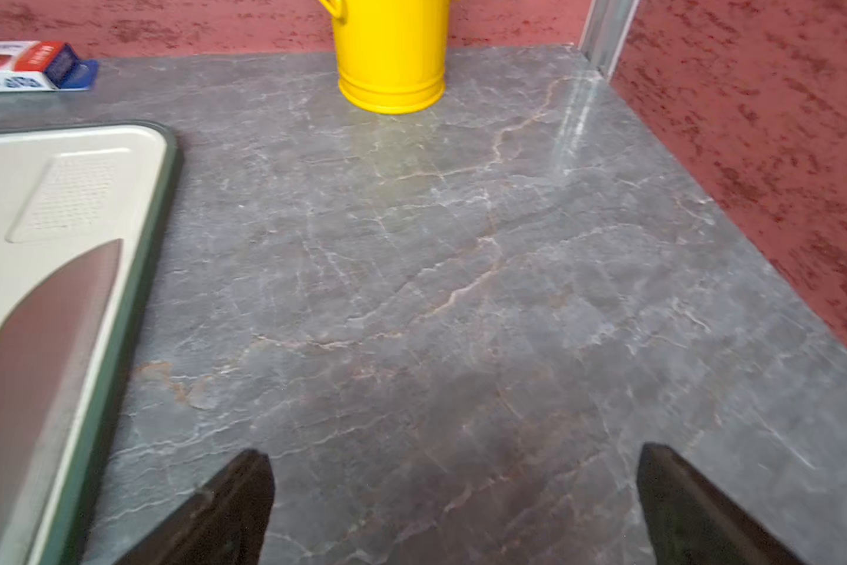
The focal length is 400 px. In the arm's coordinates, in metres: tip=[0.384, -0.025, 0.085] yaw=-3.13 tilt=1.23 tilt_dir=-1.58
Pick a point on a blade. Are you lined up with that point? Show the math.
Blade: at (8, 389)
Spot straight below the gripper: (442, 541)
Error right in the picture ≈ -0.186 m
Error up in the picture ≈ 0.046 m
Picture right, in the arm's axes = (cos(yaw), sin(yaw)) = (cos(-3.13), sin(-3.13)) = (-1.000, -0.012)
Picture up, in the arm's axes = (-sin(yaw), cos(yaw)) = (0.012, -1.000)
Move = error right × picture right + error up × picture up = -0.186 × (-1.000, -0.012) + 0.046 × (0.012, -1.000) = (0.187, -0.044) m
New position = tip + move = (0.384, -0.025) + (0.187, -0.044) = (0.571, -0.069) m
Length of the move = √(0.187² + (-0.044)²) = 0.192 m
Lined up (within 0.02 m)? 0.192 ≥ 0.02, so no
